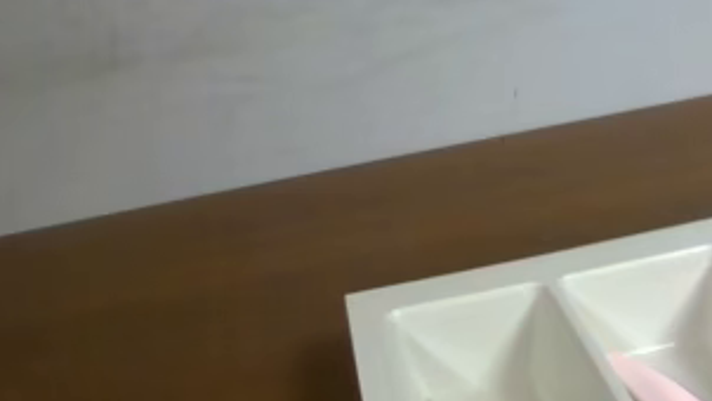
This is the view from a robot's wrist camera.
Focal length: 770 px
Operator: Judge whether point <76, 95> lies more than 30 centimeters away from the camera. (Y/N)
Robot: Y
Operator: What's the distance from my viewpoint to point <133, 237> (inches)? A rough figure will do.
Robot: 23 inches
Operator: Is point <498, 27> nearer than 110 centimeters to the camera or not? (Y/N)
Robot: Y
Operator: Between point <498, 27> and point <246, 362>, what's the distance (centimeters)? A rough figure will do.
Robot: 32 centimeters
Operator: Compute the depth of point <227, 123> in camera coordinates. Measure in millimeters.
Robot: 603 millimeters
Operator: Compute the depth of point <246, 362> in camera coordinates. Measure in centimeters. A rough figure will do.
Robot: 41 centimeters
